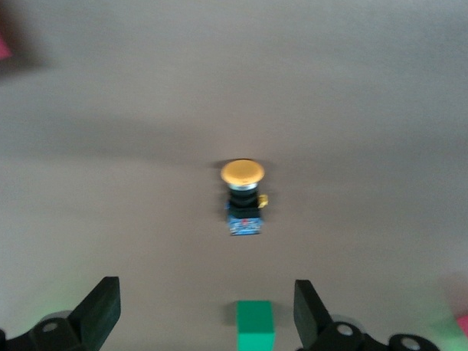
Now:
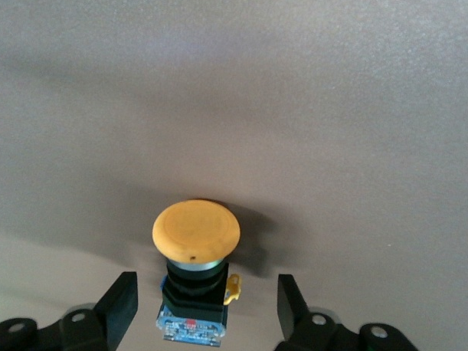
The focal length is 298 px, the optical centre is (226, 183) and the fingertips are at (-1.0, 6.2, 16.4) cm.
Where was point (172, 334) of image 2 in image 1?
[235, 231]
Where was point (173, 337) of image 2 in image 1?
[236, 233]
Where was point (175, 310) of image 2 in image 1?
[236, 215]
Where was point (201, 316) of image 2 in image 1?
[249, 215]
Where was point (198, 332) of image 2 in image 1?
[249, 226]
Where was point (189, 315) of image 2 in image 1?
[243, 216]
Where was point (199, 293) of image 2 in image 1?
[247, 203]
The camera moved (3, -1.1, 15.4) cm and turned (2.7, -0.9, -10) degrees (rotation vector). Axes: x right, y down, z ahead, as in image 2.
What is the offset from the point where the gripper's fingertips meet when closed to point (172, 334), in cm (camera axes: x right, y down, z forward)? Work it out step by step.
In image 1: (235, 231)
Lens distortion: small
Corrected for the turn = (235, 231) rotated by (-2.7, 0.9, 10) degrees = (230, 247)
Parallax in y = 247 - 334 = -87 px
Pixels from centre = 247 - 183 = 64 px
Depth = (focal length * move down - pixels from centre * move ahead) / parallax = (298 * (-1.1) - 64 * 15.4) / (-87) = (-327.8 - 985.6) / (-87) = -1313.4 / (-87) = 15.1 cm
Right of the camera = (x - centre x) * depth / focal length = (172 - 226) * 15.1 / 298 = -2.7 cm
Down from the camera = (y - centre y) * depth / focal length = (334 - 183) * 15.1 / 298 = 7.7 cm
From the fingertips = (right, down, depth) - fingertips = (-2.7, 7.7, 15.1) - (-1.0, 6.2, 16.4) = (-1.7, 1.5, -1.3) cm
Would closing now pinch that exact spot? maybe
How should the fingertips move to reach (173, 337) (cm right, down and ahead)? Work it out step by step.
In image 1: (236, 233)
Lens distortion: small
Corrected for the turn = (236, 233) rotated by (-2.7, 0.9, 10) degrees = (231, 249)
Parallax in y = 249 - 337 = -88 px
Pixels from centre = 249 - 183 = 66 px
Depth = (focal length * move down - pixels from centre * move ahead) / parallax = (298 * (-1.1) - 66 * 15.4) / (-88) = (-327.8 - 1016.4) / (-88) = -1344.2 / (-88) = 15.3 cm
Right of the camera = (x - centre x) * depth / focal length = (173 - 226) * 15.3 / 298 = -2.7 cm
Down from the camera = (y - centre y) * depth / focal length = (337 - 183) * 15.3 / 298 = 7.9 cm
From the fingertips = (right, down, depth) - fingertips = (-2.7, 7.9, 15.3) - (-1.0, 6.2, 16.4) = (-1.7, 1.7, -1.1) cm
Would closing now pinch that exact spot? maybe
